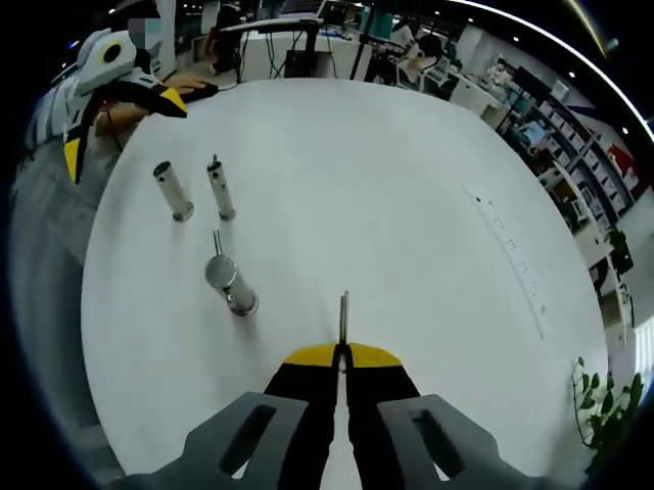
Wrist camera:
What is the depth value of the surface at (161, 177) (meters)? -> About 0.130 meters.
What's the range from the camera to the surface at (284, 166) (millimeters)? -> About 243 millimeters.
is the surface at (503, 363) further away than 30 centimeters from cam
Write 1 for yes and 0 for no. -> 0
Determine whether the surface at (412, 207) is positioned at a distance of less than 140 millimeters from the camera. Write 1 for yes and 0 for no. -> 0
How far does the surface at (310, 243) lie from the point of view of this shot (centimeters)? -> About 19.9 centimeters.
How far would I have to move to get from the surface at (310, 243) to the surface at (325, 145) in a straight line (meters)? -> About 0.162 meters.
